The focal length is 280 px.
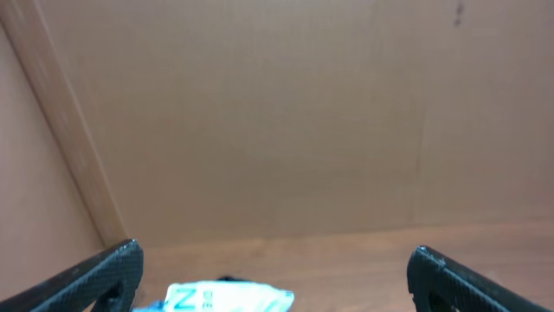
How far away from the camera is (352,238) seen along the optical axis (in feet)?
2.522

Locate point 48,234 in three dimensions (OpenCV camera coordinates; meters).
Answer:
(-0.547, 0.185, 0.662)

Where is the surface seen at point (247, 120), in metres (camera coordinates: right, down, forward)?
(-0.073, -0.087, 0.667)

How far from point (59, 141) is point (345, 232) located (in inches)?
30.60

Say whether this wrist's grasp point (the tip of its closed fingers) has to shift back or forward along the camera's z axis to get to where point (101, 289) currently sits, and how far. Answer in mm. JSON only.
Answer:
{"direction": "back", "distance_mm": 21}

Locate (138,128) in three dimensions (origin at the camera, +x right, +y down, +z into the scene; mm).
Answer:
(-332, -67, 668)

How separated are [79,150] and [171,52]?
347 millimetres

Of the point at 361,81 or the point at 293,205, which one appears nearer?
the point at 361,81

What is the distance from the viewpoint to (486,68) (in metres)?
0.639

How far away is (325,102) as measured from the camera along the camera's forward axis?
0.657 metres

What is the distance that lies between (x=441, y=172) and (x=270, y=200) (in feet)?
1.514

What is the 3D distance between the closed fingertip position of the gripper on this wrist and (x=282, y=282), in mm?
602

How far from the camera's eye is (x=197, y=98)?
643mm

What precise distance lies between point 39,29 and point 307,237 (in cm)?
78.8

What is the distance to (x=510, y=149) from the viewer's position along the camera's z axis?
2.353ft

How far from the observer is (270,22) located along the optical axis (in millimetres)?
585

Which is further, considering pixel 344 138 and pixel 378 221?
pixel 378 221

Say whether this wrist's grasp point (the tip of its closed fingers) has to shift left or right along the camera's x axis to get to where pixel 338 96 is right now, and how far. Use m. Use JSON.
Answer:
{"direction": "right", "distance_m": 0.142}

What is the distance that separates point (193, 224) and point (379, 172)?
20.63 inches

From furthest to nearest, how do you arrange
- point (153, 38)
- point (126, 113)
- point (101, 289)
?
point (126, 113) → point (153, 38) → point (101, 289)

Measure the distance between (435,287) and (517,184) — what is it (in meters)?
0.906

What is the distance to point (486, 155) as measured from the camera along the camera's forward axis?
0.723m

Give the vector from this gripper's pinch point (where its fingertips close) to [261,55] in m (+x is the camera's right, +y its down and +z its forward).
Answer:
(-0.034, -0.253, 0.515)

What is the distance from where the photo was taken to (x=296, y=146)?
697mm

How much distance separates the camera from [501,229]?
0.754 metres

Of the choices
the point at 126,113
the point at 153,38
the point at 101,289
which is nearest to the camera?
the point at 101,289
